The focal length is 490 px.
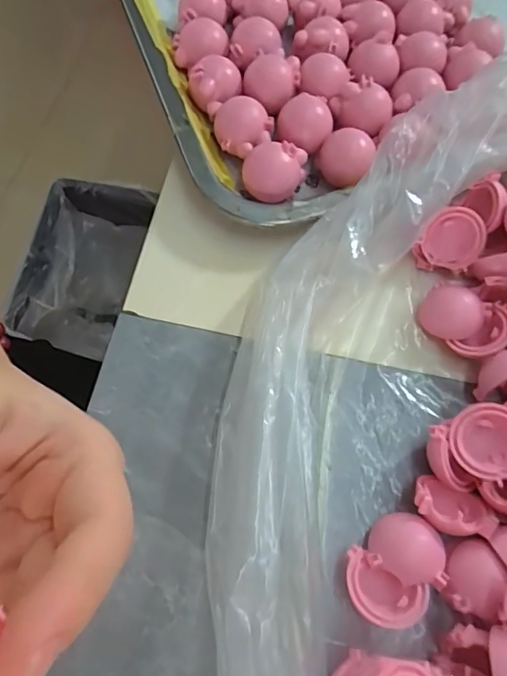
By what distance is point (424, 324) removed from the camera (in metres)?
0.234

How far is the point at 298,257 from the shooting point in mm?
223

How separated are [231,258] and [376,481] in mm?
129

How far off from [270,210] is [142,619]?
0.185 m

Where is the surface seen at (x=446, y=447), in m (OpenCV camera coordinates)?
(0.079, 0.045, 0.199)

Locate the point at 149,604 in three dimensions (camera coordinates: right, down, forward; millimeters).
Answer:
(-40, 104, 189)

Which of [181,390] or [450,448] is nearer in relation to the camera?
[450,448]

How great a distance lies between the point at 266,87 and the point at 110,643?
276 mm

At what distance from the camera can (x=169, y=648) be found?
18.4 centimetres

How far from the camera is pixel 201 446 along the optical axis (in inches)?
8.41

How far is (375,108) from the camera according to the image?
26.8 centimetres

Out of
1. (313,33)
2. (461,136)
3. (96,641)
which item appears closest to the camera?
(96,641)

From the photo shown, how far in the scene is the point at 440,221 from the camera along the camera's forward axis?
0.234 meters

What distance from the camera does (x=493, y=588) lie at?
17.7 cm

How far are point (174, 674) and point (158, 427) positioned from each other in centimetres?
9.4

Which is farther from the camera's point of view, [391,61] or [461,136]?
[391,61]

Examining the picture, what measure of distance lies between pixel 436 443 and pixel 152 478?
12.0 centimetres

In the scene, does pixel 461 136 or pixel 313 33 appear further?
pixel 313 33

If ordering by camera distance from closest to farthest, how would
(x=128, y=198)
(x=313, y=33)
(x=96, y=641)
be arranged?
1. (x=96, y=641)
2. (x=313, y=33)
3. (x=128, y=198)

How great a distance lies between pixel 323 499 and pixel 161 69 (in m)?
0.240

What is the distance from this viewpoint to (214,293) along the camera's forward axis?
24.7 cm

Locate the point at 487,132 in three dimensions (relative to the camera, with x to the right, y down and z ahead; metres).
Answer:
(0.104, -0.091, 0.216)

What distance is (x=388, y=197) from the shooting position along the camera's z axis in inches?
8.79
